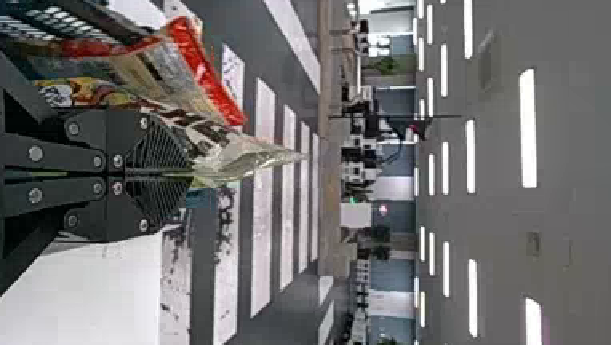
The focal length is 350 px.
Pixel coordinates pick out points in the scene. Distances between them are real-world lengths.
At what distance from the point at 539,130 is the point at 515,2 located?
1.755 m

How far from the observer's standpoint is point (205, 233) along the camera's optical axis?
7.589ft

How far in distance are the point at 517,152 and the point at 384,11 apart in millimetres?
11886

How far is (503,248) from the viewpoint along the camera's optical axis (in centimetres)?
453.2

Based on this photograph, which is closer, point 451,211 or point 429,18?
point 451,211

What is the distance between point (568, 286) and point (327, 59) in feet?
17.097

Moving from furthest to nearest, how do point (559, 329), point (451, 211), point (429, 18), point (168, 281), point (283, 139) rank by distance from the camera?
point (429, 18), point (451, 211), point (283, 139), point (559, 329), point (168, 281)

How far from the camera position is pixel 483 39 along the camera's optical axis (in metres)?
5.436

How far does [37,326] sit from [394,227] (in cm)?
1514.2

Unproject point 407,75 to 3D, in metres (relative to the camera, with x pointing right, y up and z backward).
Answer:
(4.123, 3.953, -14.275)

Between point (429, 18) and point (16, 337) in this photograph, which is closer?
point (16, 337)

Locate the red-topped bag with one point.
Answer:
(187, 72)

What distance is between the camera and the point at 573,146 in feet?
9.614

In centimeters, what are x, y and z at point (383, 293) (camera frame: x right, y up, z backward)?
(324.8, -509.2, -1465.8)

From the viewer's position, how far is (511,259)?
13.928ft

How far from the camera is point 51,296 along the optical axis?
1.378 feet

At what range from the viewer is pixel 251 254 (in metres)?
3.177

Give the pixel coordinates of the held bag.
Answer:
(235, 160)

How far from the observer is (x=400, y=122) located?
639.3 centimetres
